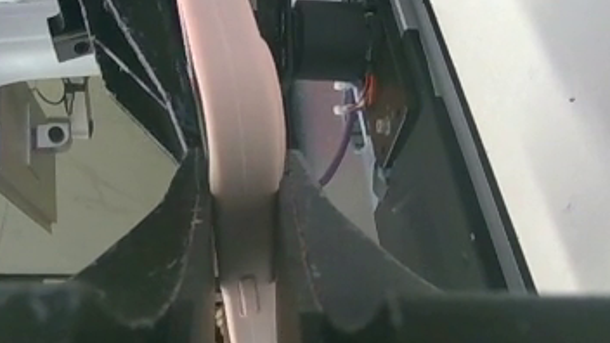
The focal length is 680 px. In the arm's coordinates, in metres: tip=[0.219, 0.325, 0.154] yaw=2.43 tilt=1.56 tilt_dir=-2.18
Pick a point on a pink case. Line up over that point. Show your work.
Pink case: at (229, 56)
Where the gripper would land: right of the picture
Error right in the picture: about 0.040 m, ignoring height (the point only appears left of the landing spot because of the viewpoint)
Error up in the picture: about 0.000 m
Picture right, in the arm's axes = (cos(yaw), sin(yaw)) = (cos(2.43), sin(2.43)) = (-0.757, 0.653)
Picture up, in the arm's axes = (-sin(yaw), cos(yaw)) = (-0.653, -0.757)
Move = error right * picture right + error up * picture up = 0.040 * (-0.757, 0.653) + 0.000 * (-0.653, -0.757) = (-0.030, 0.026) m
Target = tip + move = (0.219, 0.325) + (-0.030, 0.026) = (0.189, 0.351) m
Length of the move = sqrt((-0.030)^2 + 0.026^2) = 0.040 m
Lined up to begin with (within 0.02 m)? 0.040 >= 0.02, so no
